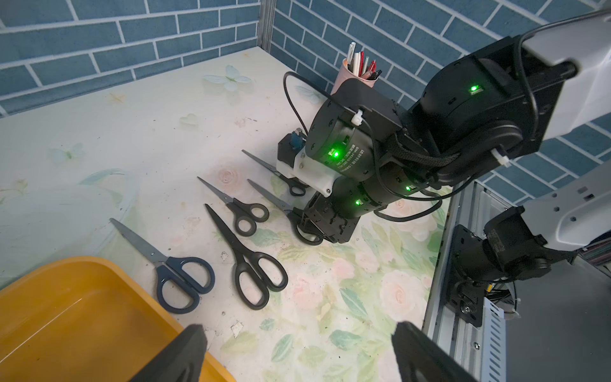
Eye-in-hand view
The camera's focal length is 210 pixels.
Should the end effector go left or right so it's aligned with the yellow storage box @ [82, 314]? left
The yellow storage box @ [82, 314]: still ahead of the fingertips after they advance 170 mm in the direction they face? nope
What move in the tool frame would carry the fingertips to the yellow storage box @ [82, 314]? 236 mm left, 117 mm down, 94 mm forward
